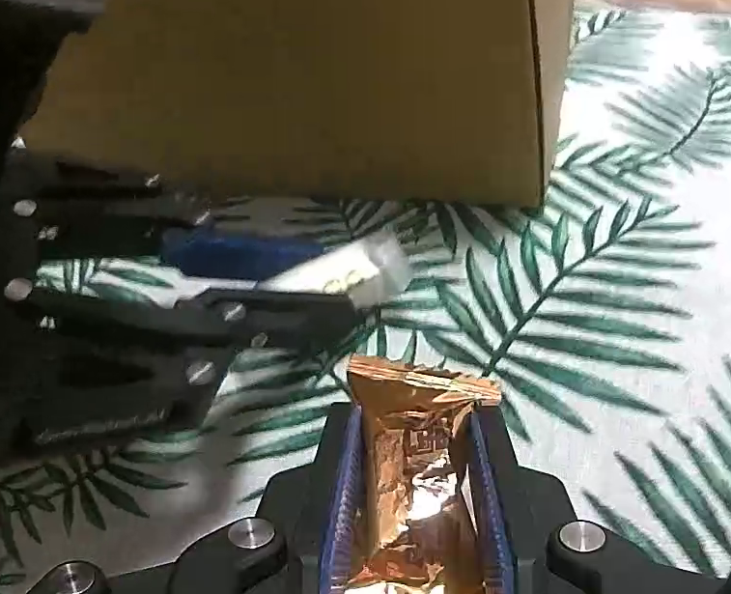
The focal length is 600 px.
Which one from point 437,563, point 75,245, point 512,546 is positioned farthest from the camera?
point 75,245

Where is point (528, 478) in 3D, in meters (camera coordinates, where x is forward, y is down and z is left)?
(0.092, 0.030, -0.026)

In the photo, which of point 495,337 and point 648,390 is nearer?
point 648,390

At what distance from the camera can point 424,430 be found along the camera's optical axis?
12.0cm

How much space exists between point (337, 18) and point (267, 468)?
0.514ft

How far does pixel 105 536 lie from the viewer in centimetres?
17.8

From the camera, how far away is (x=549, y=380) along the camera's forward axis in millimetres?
184

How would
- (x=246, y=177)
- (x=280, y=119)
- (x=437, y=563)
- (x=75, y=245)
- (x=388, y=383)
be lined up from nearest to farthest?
(x=437, y=563) → (x=388, y=383) → (x=75, y=245) → (x=280, y=119) → (x=246, y=177)

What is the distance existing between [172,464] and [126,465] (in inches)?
0.79

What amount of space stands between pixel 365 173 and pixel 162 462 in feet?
0.48

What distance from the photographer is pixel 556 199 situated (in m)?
0.24

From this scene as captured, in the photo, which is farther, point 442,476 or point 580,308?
point 580,308

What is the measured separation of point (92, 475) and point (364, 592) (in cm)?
14.2

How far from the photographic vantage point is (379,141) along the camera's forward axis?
237mm

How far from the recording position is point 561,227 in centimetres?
22.9

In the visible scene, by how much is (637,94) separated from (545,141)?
0.11m

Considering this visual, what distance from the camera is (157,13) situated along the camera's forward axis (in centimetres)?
21.5

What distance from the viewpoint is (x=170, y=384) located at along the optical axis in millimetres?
142

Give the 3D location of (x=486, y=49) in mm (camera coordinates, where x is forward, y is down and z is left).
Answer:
(189, -85, -41)

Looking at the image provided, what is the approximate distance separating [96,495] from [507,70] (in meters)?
0.21

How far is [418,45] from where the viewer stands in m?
0.20

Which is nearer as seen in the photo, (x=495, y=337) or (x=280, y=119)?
(x=495, y=337)

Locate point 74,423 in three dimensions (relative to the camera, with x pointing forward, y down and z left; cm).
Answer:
(12.2, 2.9, 6.7)
